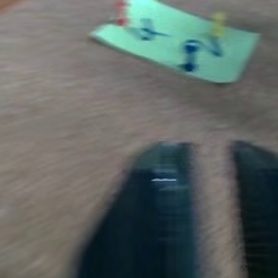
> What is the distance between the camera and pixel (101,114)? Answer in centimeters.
Close to 19.8cm.
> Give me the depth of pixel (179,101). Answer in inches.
8.2in from the camera.
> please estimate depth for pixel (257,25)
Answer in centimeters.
I'd say 25.8cm.
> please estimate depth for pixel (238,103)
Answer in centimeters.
The camera is 20.9cm from pixel (238,103).
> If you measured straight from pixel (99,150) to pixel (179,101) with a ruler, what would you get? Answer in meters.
My estimate is 0.048m.
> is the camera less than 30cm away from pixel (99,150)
Yes
